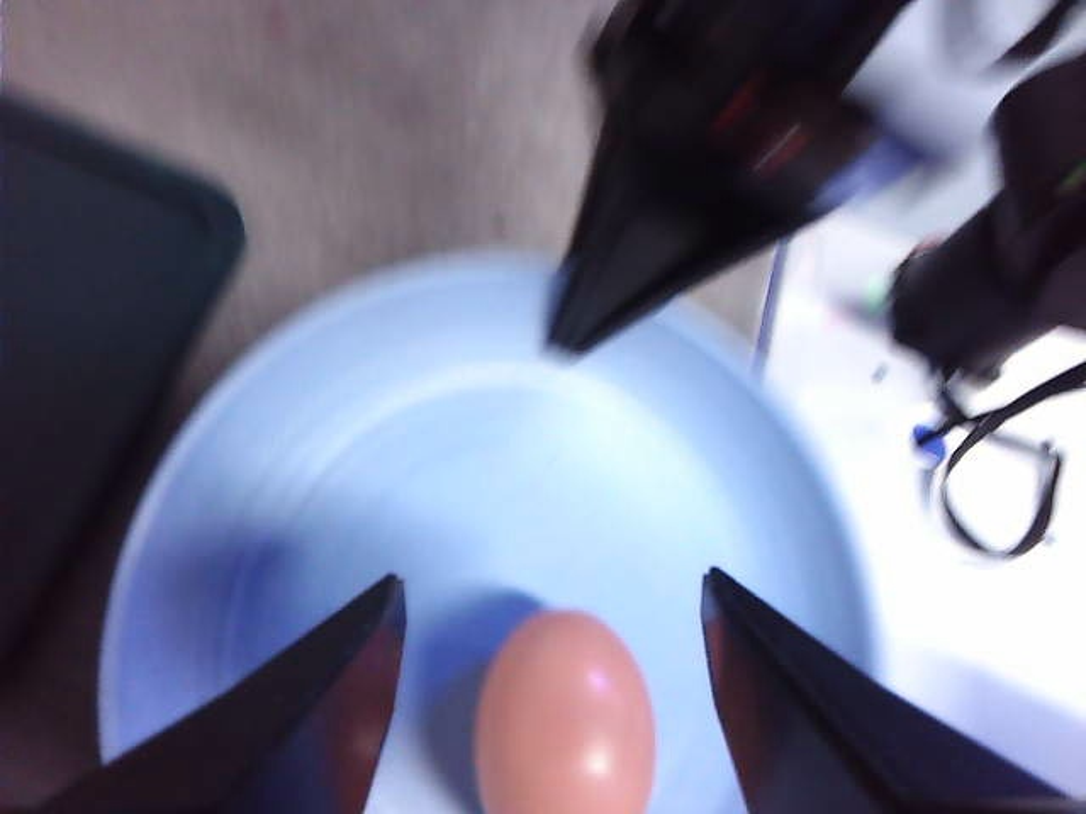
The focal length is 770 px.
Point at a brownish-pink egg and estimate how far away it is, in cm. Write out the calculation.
Location: (564, 719)
Opposite edges: (477, 713), (650, 713)
Apparent span = 650 - 477 = 173 px
Real span ≈ 3.8 cm
Distance = focal length × real span / apparent span = 770 × 3.8 / 173 = 16.9 cm
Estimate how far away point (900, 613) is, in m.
0.33
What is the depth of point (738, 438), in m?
0.23
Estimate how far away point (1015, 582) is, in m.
0.35
